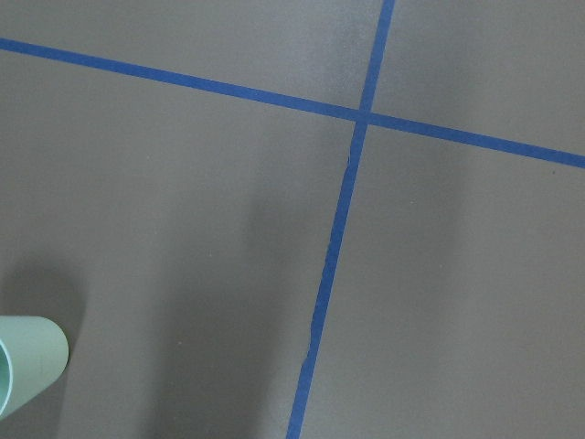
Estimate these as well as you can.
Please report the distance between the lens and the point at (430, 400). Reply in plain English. Somewhere near 13.1 in.
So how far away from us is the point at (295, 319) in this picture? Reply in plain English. Close to 13.5 in.
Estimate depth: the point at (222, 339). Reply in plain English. 13.5 in, roughly.
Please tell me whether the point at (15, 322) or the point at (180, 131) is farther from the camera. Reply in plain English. The point at (180, 131) is further.
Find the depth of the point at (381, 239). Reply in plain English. Roughly 13.6 in.
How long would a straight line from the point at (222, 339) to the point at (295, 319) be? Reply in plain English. Around 2.4 in.
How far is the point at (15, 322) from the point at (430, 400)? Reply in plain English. About 12.4 in.
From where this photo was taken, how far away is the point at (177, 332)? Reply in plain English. Its depth is about 13.5 in.
